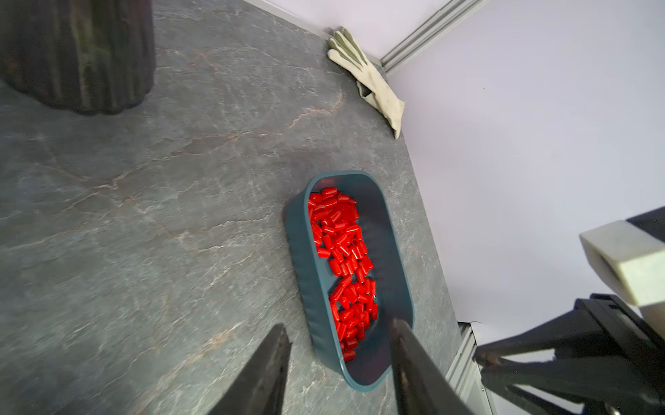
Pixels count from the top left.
[request] For alignment with the dark blue tray @ [361, 187], what lateral step should the arm take? Roughly is fine.
[reply] The left/right displacement of the dark blue tray @ [361, 187] relative to the tool tip is 41 mm to the right.
[request] Should the arm shift up or down, in the image from its camera, to be aimed at the dark vase @ [77, 48]?
[reply] To line up on the dark vase @ [77, 48], the camera view shows the gripper should go up.
[request] distance left right from fingers to the dark vase @ [77, 48]? Roughly is fine.
[reply] The TCP must translate sideways to align with the dark vase @ [77, 48], by 175 mm to the left.
